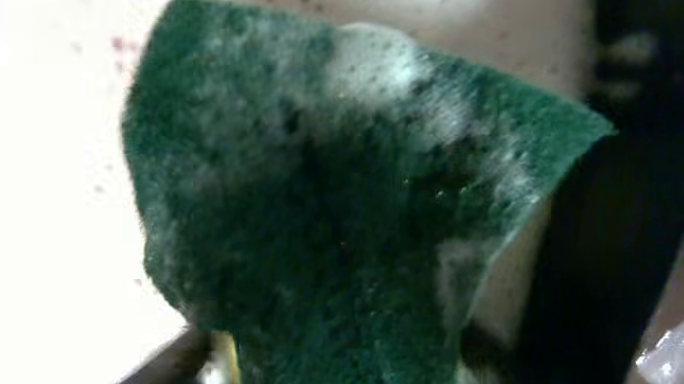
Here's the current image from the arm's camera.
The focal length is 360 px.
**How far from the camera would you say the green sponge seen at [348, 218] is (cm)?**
7.8 cm or so.

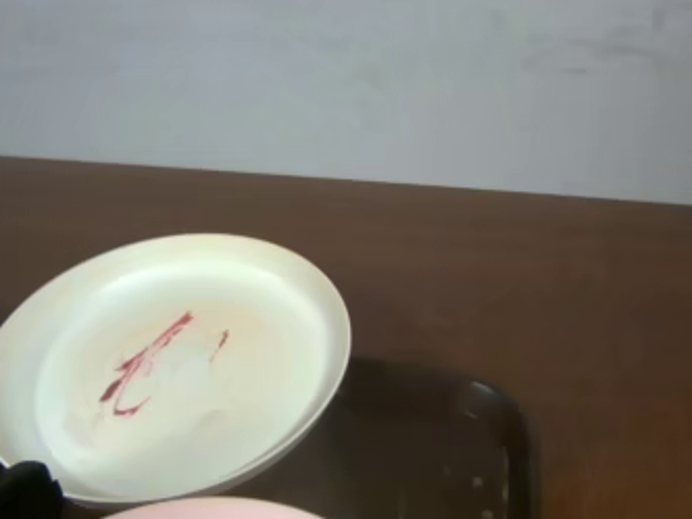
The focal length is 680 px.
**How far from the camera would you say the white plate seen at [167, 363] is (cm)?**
37.1 cm or so.

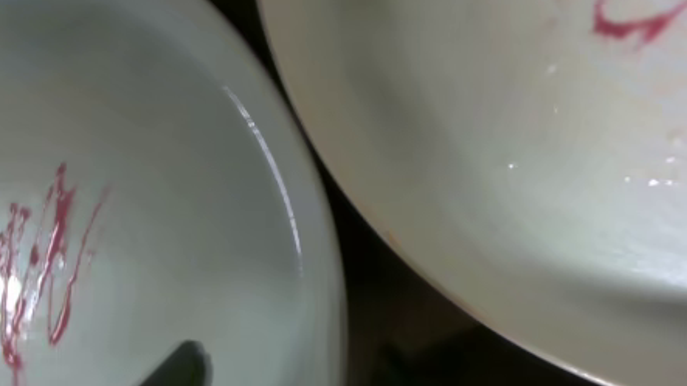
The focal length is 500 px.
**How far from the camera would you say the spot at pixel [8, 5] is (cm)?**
12.5 cm or so.

